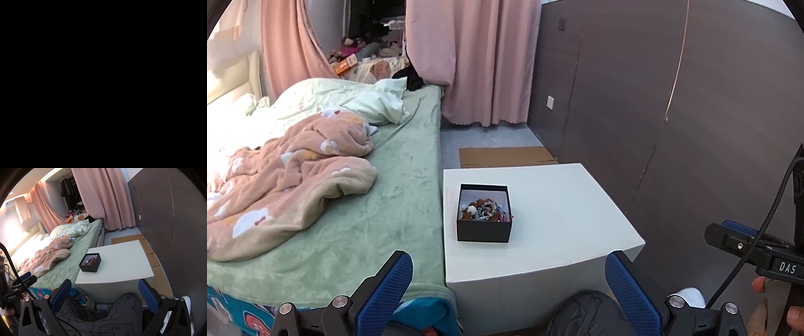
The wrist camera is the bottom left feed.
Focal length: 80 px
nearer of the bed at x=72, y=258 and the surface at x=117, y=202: The bed at x=72, y=258
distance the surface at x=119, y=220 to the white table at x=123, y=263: 1.53 metres
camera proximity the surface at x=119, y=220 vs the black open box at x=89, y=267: The black open box at x=89, y=267
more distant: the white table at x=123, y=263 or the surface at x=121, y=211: The surface at x=121, y=211
